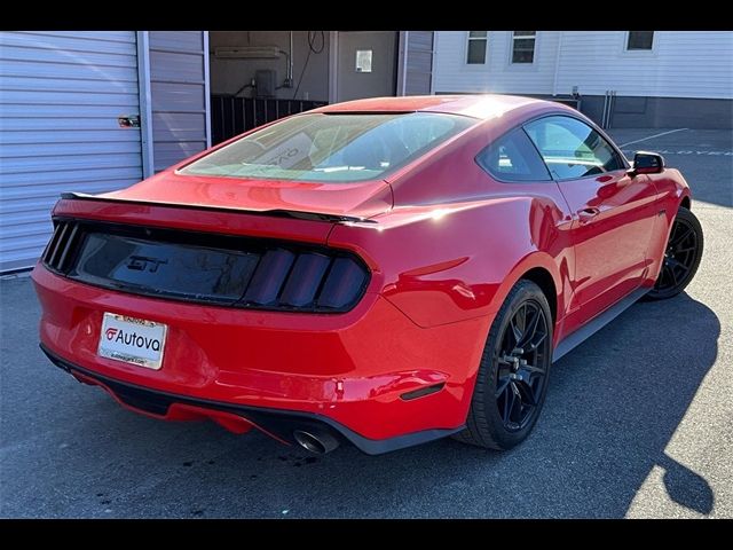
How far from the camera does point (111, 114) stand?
6539mm

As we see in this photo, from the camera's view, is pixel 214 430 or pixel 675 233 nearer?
pixel 214 430

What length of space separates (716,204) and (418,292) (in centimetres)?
884

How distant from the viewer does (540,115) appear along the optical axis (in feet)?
11.3

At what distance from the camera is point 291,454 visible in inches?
115

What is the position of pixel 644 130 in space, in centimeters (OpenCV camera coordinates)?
(813, -424, 1936)

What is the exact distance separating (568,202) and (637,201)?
1037 millimetres

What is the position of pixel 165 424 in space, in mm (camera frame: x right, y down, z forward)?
(-972, 723, 3199)

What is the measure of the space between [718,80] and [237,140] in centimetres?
1881

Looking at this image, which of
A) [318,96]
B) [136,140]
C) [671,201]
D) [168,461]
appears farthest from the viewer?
[318,96]

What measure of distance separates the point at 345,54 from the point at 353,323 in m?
11.0

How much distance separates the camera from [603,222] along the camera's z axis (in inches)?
142

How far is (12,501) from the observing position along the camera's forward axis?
8.40 feet

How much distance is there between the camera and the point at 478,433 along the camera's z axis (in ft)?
9.05

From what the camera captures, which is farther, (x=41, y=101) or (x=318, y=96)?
(x=318, y=96)

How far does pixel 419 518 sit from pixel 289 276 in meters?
1.05

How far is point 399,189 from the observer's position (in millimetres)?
2578

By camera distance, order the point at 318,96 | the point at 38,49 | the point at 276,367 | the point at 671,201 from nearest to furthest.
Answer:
1. the point at 276,367
2. the point at 671,201
3. the point at 38,49
4. the point at 318,96

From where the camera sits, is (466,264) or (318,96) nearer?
(466,264)

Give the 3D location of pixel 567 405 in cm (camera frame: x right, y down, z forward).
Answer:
(104, 67, 343)

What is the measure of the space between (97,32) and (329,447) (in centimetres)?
542

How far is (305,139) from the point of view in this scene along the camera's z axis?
3.30 metres

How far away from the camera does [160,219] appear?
7.87 feet
